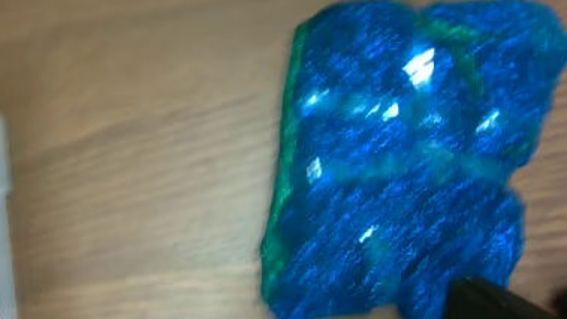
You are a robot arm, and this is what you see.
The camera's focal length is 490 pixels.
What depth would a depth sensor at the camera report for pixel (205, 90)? 15.0 inches
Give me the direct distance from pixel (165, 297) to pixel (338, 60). 8.1 inches
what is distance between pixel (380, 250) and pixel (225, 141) 5.4 inches
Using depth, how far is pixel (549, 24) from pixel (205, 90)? 9.7 inches
